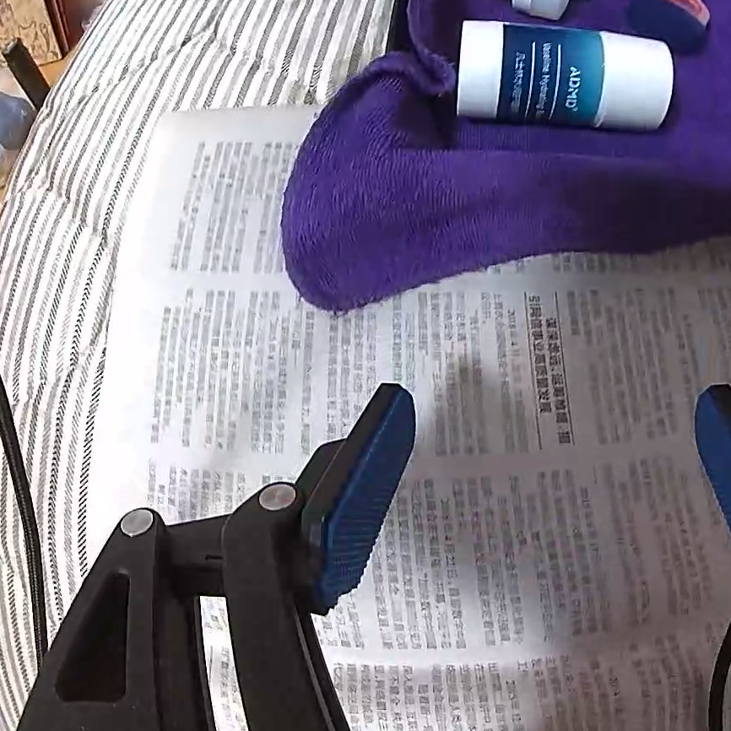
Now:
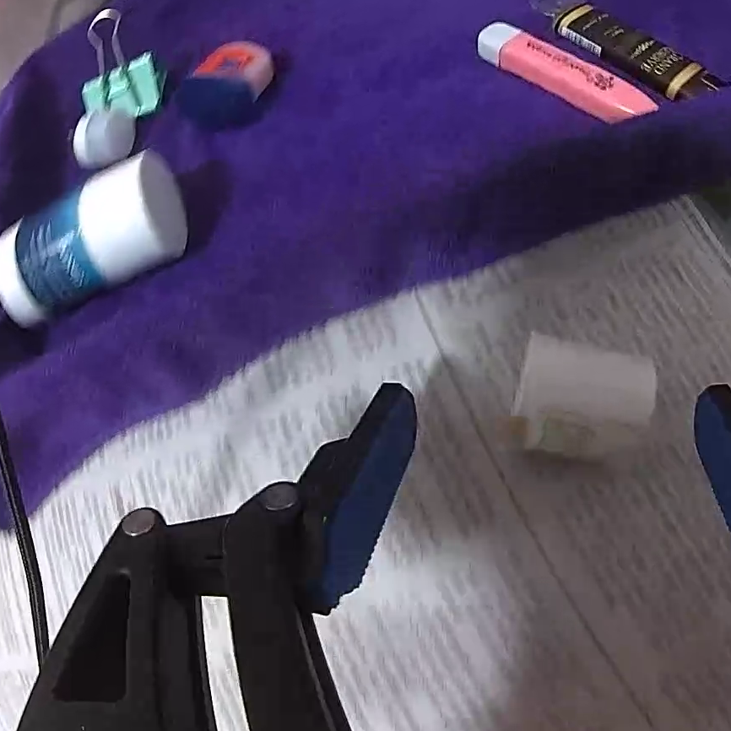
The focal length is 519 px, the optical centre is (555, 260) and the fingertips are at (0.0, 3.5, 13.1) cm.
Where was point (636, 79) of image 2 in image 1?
out of view
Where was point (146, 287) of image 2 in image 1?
[599, 140]
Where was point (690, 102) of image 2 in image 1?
out of view
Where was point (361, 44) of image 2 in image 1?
out of view
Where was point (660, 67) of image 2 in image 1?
out of view
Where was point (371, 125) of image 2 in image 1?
out of view
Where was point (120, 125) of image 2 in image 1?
out of view
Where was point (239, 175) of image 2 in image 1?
[682, 93]
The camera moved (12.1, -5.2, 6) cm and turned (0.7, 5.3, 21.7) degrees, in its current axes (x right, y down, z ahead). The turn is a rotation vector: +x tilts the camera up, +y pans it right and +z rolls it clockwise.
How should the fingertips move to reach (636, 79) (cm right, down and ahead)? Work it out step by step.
In image 1: out of view, so can't triangulate
Estimated depth ≈ 19.9 cm
Right of the camera ≈ 3.3 cm
Down from the camera ≈ -7.3 cm
From the fingertips = (right, down, depth) - fingertips = (3.3, -7.3, 19.9) - (0.0, 3.5, 13.1) = (3.3, -10.8, 6.8) cm
Would the fingertips close on that exact spot? no
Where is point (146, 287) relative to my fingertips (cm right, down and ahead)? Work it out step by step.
In image 1: (599, 140)
Lens distortion: too large to triangulate
Estimated depth ≈ 13.5 cm
Right of the camera ≈ -13.8 cm
Down from the camera ≈ 0.9 cm
From the fingertips = (right, down, depth) - fingertips = (-13.8, 0.9, 13.5) - (0.0, 3.5, 13.1) = (-13.8, -2.6, 0.4) cm
Would the fingertips close on that exact spot? no
